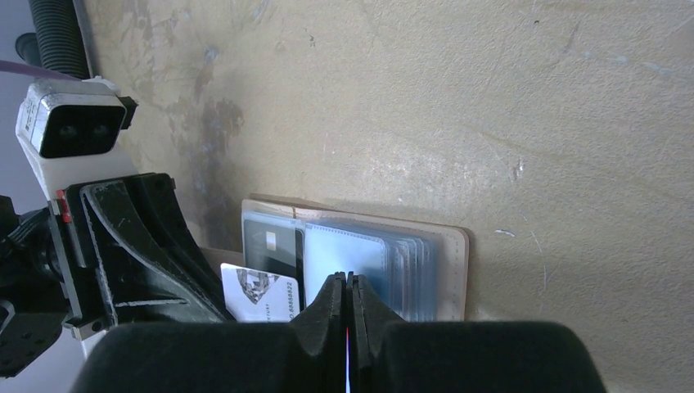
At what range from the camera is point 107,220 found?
0.689 ft

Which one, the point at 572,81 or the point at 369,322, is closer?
the point at 369,322

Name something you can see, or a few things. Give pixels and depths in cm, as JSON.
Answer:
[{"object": "white card", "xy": [258, 296], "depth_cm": 20.2}]

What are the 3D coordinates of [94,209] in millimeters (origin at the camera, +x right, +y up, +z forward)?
(-154, -4, 209)

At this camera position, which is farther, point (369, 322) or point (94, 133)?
point (94, 133)

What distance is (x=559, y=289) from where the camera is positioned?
121 mm

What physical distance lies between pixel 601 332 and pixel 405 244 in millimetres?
72

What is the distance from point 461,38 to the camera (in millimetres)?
133

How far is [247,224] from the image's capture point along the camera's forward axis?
0.23 m

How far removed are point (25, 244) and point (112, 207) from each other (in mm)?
98

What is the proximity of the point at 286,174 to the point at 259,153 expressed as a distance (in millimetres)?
30

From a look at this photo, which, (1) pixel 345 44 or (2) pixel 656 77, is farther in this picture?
(1) pixel 345 44

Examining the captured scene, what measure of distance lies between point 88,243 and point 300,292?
5.38 inches

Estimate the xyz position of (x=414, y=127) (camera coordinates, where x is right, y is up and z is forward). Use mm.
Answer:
(26, 32, 151)

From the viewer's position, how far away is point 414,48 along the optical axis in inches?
5.77

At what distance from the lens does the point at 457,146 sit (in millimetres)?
139

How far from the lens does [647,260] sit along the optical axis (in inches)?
4.09

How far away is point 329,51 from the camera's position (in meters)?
0.18
